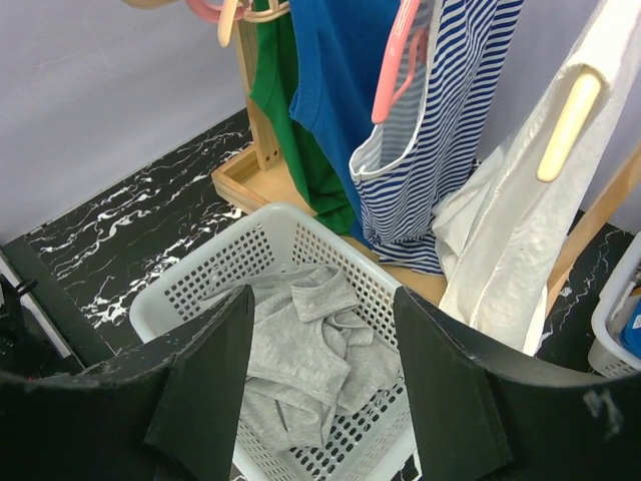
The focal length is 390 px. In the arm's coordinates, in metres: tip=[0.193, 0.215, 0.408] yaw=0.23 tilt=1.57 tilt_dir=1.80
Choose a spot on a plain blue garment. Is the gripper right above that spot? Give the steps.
Plain blue garment: pixel (342, 35)
Spot straight below the gripper: (337, 479)
Gap right in the picture ≈ 0.018 m
Gap up in the picture ≈ 0.314 m
Picture right, in the arm's axes = (cos(yaw), sin(yaw)) = (cos(0.23), sin(0.23)) = (0.974, 0.228)
Picture up, in the arm's axes = (-sin(yaw), cos(yaw)) = (-0.228, 0.974)
Move = gap right × picture right + gap up × picture up = 0.018 × (0.974, 0.228) + 0.314 × (-0.228, 0.974) = (-0.054, 0.310) m
New position = tip + move = (0.193, 0.215) + (-0.054, 0.310) = (0.139, 0.525) m
Distance to move = √((-0.054)² + 0.310²) = 0.315 m
Lined up (within 0.02 m)? 0.315 ≥ 0.02, so no
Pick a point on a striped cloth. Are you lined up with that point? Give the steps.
Striped cloth: pixel (415, 159)
Spot straight below the gripper: (337, 479)
Gap right in the picture ≈ 0.081 m
Gap up in the picture ≈ 0.211 m
Picture right, in the arm's axes = (cos(yaw), sin(yaw)) = (cos(0.23), sin(0.23)) = (0.974, 0.228)
Picture up, in the arm's axes = (-sin(yaw), cos(yaw)) = (-0.228, 0.974)
Move = gap right × picture right + gap up × picture up = 0.081 × (0.974, 0.228) + 0.211 × (-0.228, 0.974) = (0.031, 0.224) m
New position = tip + move = (0.193, 0.215) + (0.031, 0.224) = (0.224, 0.439) m
Distance to move = √(0.031² + 0.224²) = 0.226 m
Lined up (within 0.02 m)? 0.226 ≥ 0.02, so no
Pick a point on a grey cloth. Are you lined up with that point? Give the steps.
Grey cloth: pixel (318, 363)
Spot straight below the gripper: (337, 479)
Gap right in the picture ≈ -0.018 m
Gap up in the picture ≈ 0.107 m
Picture right, in the arm's axes = (cos(yaw), sin(yaw)) = (cos(0.23), sin(0.23)) = (0.974, 0.228)
Picture up, in the arm's axes = (-sin(yaw), cos(yaw)) = (-0.228, 0.974)
Move = gap right × picture right + gap up × picture up = -0.018 × (0.974, 0.228) + 0.107 × (-0.228, 0.974) = (-0.042, 0.100) m
New position = tip + move = (0.193, 0.215) + (-0.042, 0.100) = (0.151, 0.315) m
Distance to move = √((-0.042)² + 0.100²) = 0.108 m
Lined up (within 0.02 m)? 0.108 ≥ 0.02, so no
